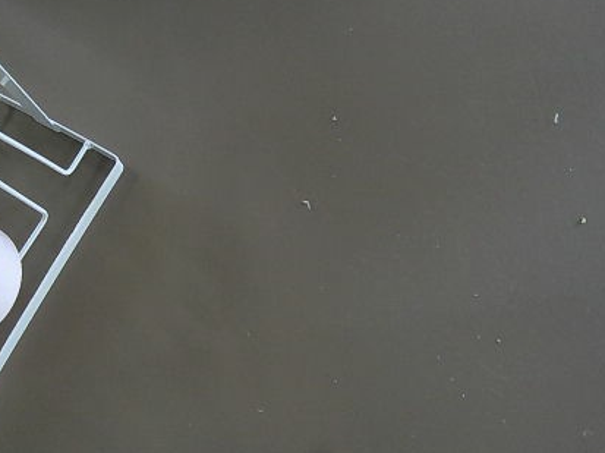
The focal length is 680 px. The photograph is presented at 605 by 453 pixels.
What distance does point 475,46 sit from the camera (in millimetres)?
488

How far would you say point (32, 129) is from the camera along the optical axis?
467 mm

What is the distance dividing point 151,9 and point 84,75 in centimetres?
6.9

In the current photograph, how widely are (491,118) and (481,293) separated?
0.394 ft

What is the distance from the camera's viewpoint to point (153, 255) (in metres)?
0.449

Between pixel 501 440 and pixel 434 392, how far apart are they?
0.048m

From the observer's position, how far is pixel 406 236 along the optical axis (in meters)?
0.455

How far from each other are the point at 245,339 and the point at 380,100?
187 mm

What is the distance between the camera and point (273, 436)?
423 mm

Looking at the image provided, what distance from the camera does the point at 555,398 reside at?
0.432 meters

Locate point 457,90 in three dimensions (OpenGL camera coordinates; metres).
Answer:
(0.105, 0.092, -0.480)

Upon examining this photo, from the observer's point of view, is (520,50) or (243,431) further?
(520,50)

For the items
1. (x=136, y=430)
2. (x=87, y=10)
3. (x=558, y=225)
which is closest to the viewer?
(x=136, y=430)

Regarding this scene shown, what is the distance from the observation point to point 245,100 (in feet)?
1.563

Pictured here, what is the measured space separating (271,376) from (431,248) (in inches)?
5.22

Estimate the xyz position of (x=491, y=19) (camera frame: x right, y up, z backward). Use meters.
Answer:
(0.130, 0.143, -0.493)

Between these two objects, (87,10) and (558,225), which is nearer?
(558,225)

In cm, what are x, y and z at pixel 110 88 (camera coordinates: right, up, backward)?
(-13.6, 9.8, -47.7)

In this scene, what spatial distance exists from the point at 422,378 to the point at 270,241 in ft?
0.429

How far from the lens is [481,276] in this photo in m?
0.450

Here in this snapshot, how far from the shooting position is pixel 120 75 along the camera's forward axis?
0.480m

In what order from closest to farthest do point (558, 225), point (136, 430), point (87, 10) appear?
point (136, 430)
point (558, 225)
point (87, 10)

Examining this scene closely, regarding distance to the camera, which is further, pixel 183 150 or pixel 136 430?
pixel 183 150
